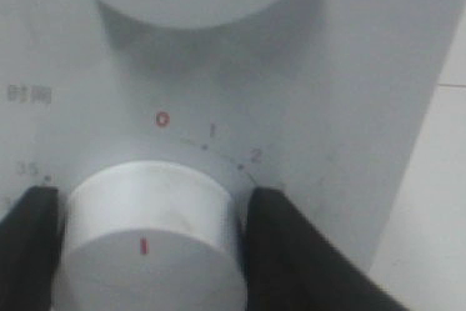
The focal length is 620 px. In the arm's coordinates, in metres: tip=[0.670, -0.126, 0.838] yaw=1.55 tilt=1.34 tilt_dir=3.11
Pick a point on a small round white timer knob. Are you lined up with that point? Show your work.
Small round white timer knob: pixel (144, 262)
Going straight down, the gripper lands at: (176, 281)
Error right in the image: about -0.007 m
Error up in the image: about -0.003 m
Image right, in the arm's axes = (cos(yaw), sin(yaw)) = (cos(1.55), sin(1.55)) = (0.021, 1.000)
Image up, in the arm's axes = (-sin(yaw), cos(yaw)) = (-1.000, 0.021)
Move = error right * image right + error up * image up = -0.007 * (0.021, 1.000) + (-0.003) * (-1.000, 0.021) = (0.003, -0.007) m
Target = tip + move = (0.670, -0.126) + (0.003, -0.007) = (0.673, -0.133) m
Distance to move = sqrt(0.003^2 + (-0.007)^2) = 0.008 m
Lined up (within 0.02 m)? 0.008 < 0.02, so yes
